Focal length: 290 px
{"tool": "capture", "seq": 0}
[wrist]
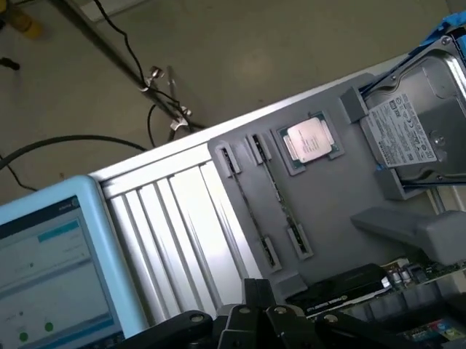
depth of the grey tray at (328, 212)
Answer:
Looks like 12.6 in.
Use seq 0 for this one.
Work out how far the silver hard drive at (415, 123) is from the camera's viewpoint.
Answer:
That's 9.1 in.
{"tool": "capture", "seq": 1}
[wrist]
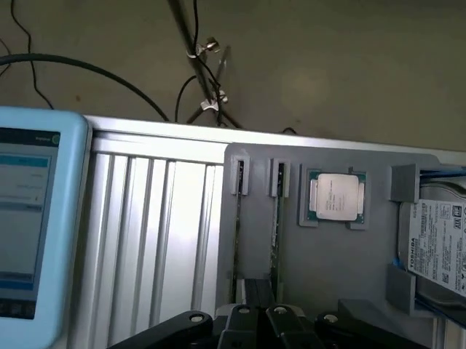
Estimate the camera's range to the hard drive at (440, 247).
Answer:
It's about 8.2 in away.
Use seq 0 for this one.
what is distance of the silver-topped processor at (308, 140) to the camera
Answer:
12.2 in or so.
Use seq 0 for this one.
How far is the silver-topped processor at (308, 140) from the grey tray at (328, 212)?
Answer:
It comes to 3.3 in.
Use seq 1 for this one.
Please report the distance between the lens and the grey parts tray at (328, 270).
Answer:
Its depth is about 10.7 in.
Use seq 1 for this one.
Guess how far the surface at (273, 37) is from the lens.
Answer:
44.9 in, roughly.
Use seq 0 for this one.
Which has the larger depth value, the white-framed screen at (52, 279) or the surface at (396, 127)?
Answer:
The white-framed screen at (52, 279) is the farther one.
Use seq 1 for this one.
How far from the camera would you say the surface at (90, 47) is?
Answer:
I'd estimate 44.7 in.
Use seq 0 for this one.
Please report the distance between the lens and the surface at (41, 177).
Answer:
It's 46.3 in away.
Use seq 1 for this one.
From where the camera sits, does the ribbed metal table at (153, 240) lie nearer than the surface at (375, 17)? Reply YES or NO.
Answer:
YES
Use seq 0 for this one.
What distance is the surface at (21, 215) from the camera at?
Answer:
Around 11.7 in.
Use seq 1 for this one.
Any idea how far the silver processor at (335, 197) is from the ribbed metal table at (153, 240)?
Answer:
Roughly 7.0 in.
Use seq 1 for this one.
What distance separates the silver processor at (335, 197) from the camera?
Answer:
It's about 10.3 in away.
